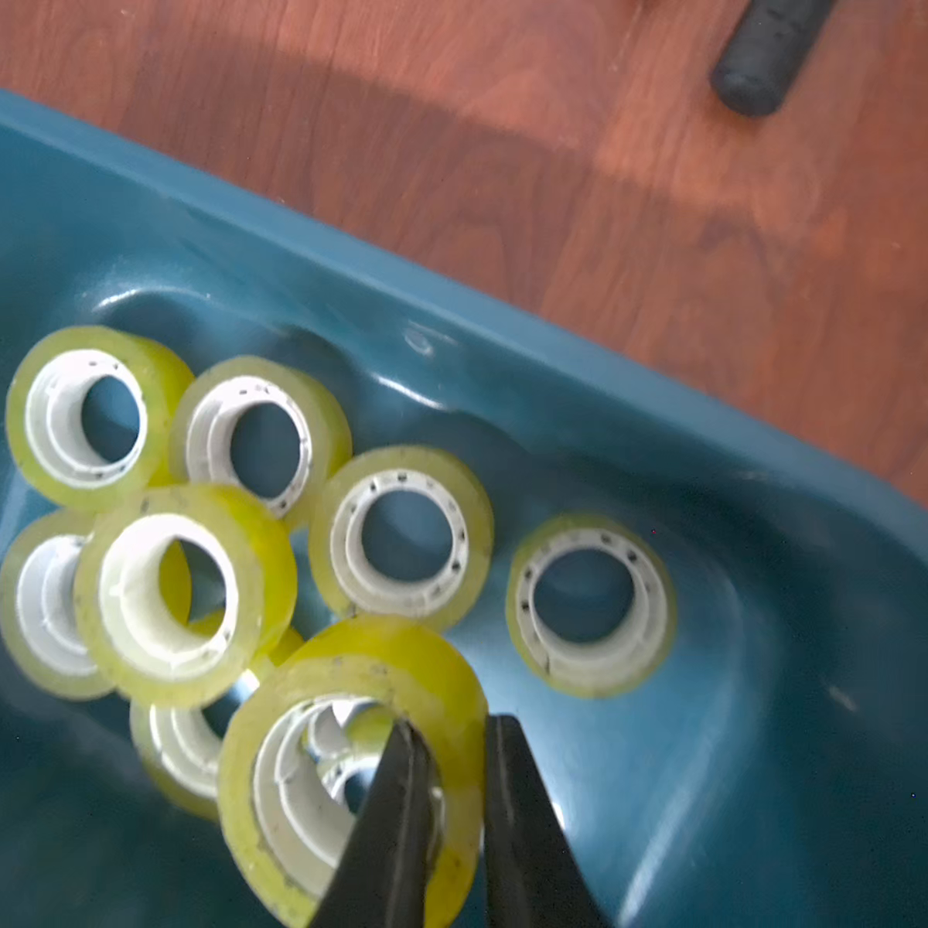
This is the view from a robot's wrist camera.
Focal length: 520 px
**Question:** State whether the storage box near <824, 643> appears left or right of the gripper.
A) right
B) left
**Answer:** A

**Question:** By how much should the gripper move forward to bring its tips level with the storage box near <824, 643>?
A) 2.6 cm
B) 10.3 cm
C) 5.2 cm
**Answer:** A

